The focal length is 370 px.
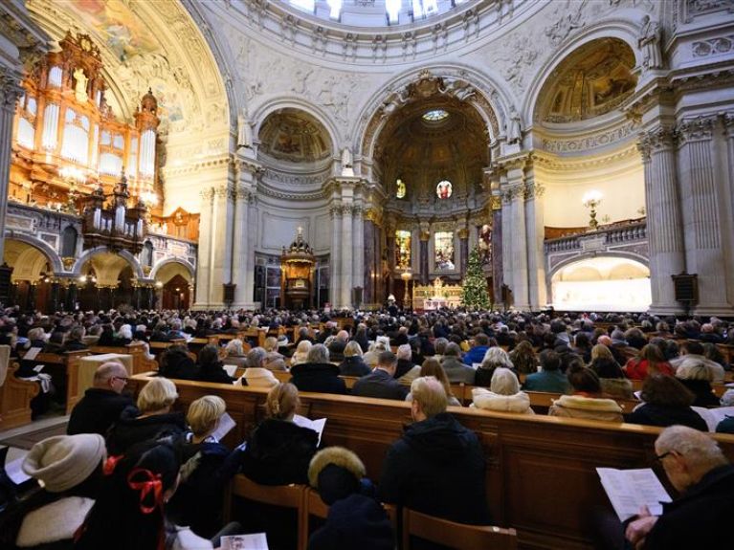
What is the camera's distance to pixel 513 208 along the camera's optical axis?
645 inches

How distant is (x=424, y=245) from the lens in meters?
25.6

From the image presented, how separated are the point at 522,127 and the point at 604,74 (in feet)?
12.6

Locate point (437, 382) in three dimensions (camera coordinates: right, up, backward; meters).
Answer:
(0.40, -0.61, -2.07)

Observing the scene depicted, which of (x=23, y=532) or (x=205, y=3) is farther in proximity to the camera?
(x=205, y=3)

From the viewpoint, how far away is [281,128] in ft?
67.4

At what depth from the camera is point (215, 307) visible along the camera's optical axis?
16.4 m

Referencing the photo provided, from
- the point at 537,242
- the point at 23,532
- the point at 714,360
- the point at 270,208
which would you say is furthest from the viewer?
the point at 270,208

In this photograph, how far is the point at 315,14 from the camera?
2017cm

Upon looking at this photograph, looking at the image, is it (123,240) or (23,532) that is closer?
(23,532)

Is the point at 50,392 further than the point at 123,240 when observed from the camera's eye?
No

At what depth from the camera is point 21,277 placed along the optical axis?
14.4 m

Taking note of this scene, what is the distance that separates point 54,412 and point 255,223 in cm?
1448

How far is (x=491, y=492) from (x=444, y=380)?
890 mm

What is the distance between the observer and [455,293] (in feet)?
68.3

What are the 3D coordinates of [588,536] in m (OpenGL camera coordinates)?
(1.27, -1.50, -2.11)

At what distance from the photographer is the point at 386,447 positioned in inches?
100

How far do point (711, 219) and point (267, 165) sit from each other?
18.5 metres

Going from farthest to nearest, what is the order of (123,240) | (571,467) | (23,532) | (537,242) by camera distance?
(537,242) → (123,240) → (571,467) → (23,532)

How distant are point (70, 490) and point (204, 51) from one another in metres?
19.5

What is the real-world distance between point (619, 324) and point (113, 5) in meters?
21.7

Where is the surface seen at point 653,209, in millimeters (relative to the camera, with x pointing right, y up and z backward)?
(8736, 1987, -11219)

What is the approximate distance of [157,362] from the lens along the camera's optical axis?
20.0 ft
